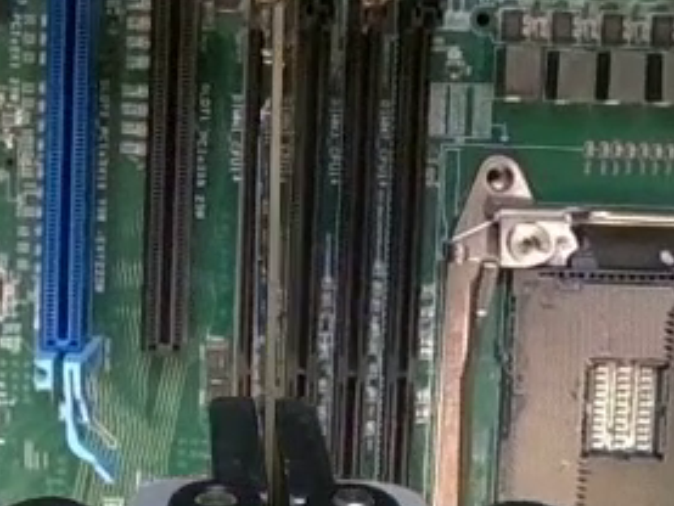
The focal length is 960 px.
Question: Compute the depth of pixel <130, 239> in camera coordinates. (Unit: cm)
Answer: About 19.8 cm from the camera.

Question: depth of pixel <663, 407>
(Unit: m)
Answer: It's roughly 0.216 m from the lens.

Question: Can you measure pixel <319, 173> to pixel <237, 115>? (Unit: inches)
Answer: Around 0.8 in.

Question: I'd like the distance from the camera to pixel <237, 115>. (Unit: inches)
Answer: I'd estimate 7.7 in.

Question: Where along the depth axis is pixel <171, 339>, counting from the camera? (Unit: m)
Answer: Close to 0.192 m.

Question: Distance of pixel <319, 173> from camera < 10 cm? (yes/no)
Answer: No

